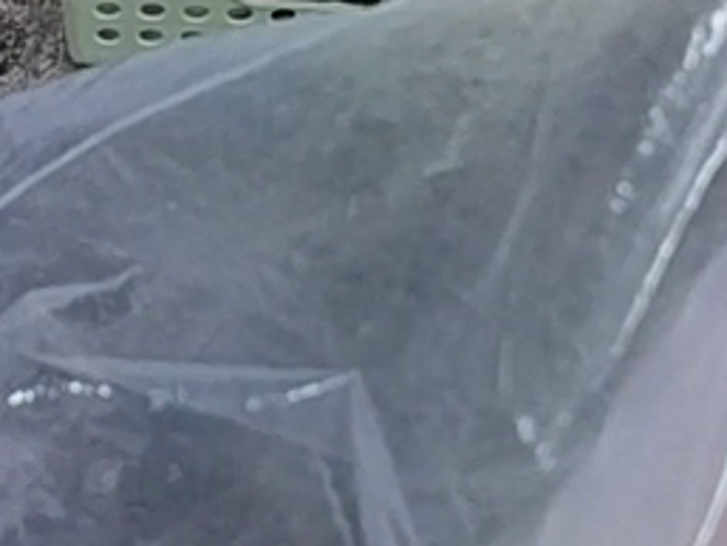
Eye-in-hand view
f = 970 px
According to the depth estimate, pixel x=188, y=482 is 26 centimeters from the camera.
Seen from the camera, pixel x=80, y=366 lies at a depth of 27 centimeters.
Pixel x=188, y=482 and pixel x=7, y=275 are 8 centimeters apart.
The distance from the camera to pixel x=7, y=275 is 27 centimeters.
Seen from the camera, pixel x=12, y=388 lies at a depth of 27 centimeters.
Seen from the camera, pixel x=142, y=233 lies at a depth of 27 centimeters.
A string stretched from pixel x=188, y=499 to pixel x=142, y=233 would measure 8 centimeters.
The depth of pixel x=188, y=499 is 26 centimeters.
